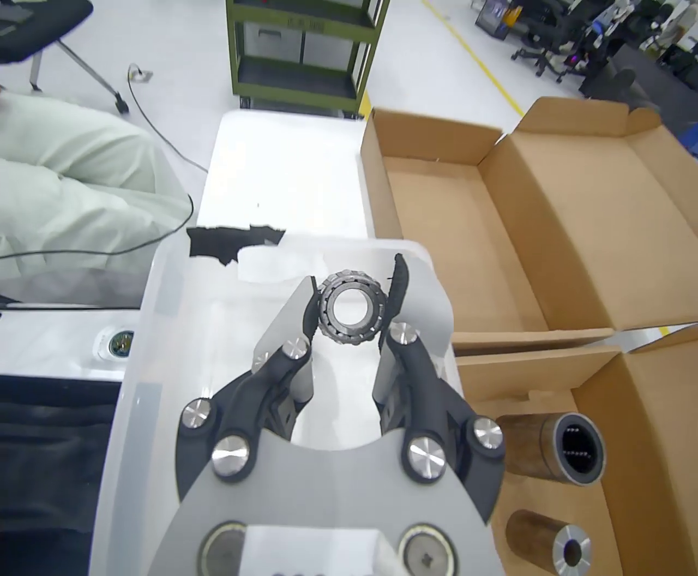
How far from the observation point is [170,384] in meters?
0.22

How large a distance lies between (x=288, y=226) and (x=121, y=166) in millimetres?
489

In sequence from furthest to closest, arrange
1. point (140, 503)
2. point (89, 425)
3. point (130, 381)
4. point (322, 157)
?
point (89, 425) > point (322, 157) > point (140, 503) > point (130, 381)

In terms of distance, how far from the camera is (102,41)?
144.7 centimetres

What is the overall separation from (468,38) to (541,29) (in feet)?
2.39

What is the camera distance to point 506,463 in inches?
8.50

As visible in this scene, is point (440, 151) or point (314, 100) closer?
point (440, 151)

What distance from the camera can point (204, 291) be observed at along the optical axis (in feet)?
0.85

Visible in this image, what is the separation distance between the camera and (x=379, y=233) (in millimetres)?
307

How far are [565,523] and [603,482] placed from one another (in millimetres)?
109

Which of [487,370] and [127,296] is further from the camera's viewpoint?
[127,296]

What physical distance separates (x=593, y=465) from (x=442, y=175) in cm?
37.6

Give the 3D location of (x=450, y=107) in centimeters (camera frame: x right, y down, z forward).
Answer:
(73.3, -114.5, 168.7)

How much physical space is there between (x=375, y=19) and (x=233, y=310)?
4.883 feet

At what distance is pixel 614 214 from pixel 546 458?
0.31 metres

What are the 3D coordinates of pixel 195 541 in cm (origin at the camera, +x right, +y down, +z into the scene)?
(-2.8, 5.0, 4.6)

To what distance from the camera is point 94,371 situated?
0.40 m

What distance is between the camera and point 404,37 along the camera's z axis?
7.058 feet

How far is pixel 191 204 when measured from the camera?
65.2cm

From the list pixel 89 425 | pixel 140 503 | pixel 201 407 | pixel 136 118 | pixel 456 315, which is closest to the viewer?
pixel 201 407

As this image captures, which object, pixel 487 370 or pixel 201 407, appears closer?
pixel 201 407

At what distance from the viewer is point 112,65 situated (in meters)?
1.34

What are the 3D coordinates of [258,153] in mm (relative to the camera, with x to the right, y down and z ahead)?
(-117, -178, 367)
